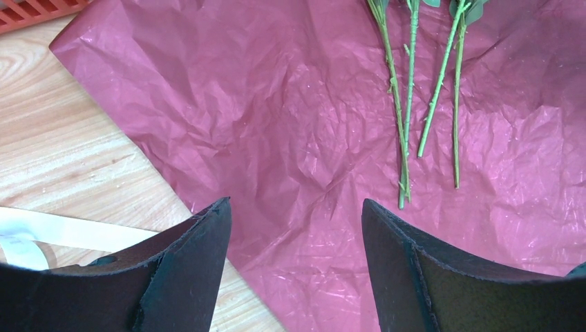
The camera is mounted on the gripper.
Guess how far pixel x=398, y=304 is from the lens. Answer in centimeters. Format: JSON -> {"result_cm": 9.6}
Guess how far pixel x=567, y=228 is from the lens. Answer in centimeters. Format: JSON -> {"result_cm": 36.2}
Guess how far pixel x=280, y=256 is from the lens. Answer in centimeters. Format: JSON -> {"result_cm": 30.5}
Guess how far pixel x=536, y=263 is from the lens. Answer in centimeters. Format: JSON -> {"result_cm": 35.4}
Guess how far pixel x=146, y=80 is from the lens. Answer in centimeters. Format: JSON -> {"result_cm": 27.6}
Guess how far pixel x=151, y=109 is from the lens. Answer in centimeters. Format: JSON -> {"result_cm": 29.2}
